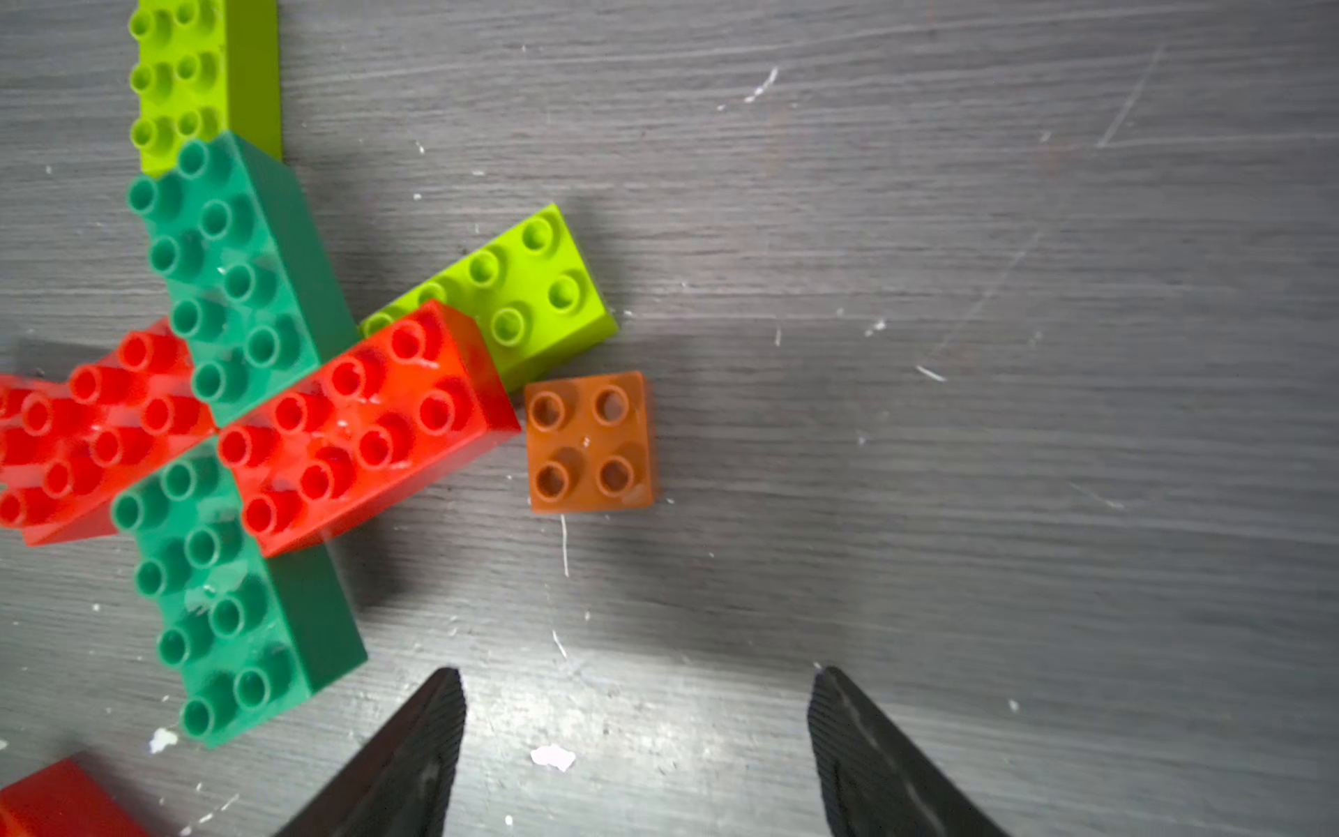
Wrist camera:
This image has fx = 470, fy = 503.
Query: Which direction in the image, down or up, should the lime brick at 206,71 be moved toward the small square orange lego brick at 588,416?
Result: down
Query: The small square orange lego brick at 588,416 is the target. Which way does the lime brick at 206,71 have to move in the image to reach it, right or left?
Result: right
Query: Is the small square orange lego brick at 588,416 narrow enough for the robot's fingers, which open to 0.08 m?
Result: Yes.
